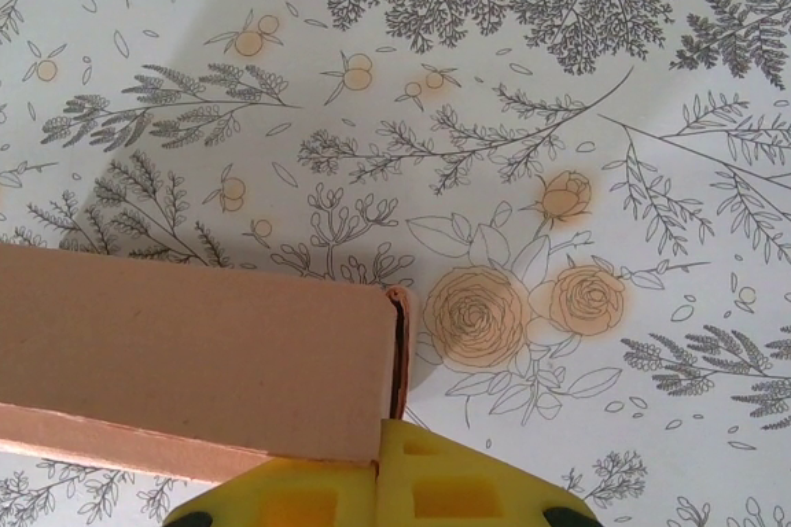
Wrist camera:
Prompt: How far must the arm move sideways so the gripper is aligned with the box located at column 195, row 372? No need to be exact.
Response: 3 centimeters left

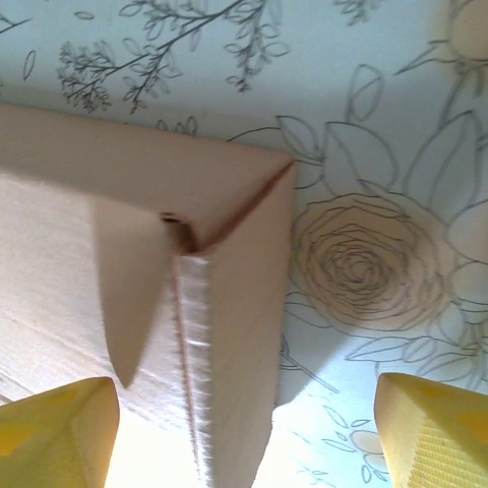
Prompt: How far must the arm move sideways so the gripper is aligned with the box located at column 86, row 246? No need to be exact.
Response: 3 centimeters left

